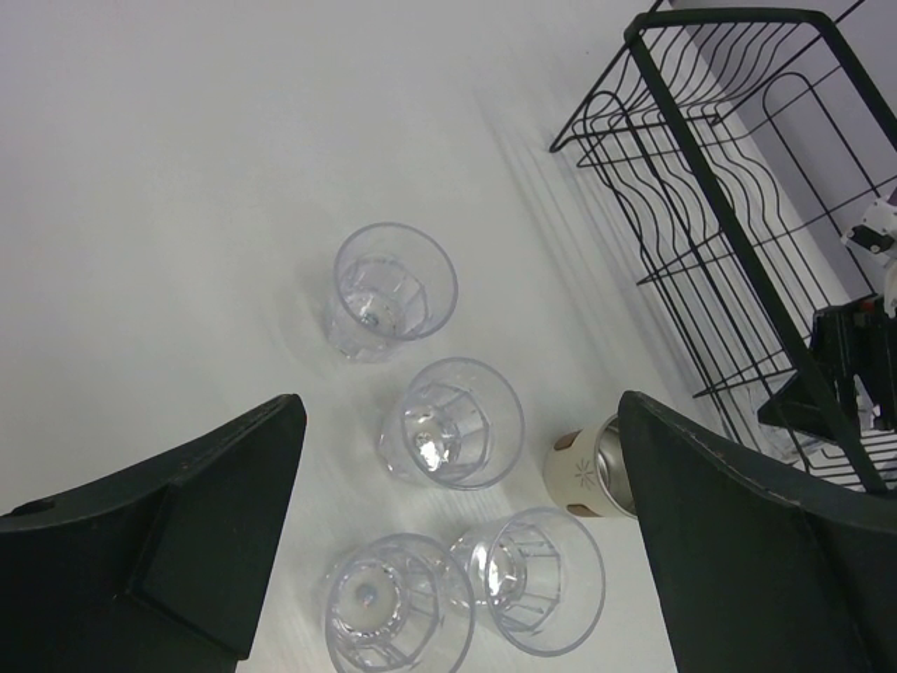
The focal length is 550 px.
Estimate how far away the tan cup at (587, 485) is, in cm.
39.7
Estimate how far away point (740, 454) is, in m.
0.10
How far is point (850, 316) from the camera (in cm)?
37.6
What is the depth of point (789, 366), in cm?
60.0
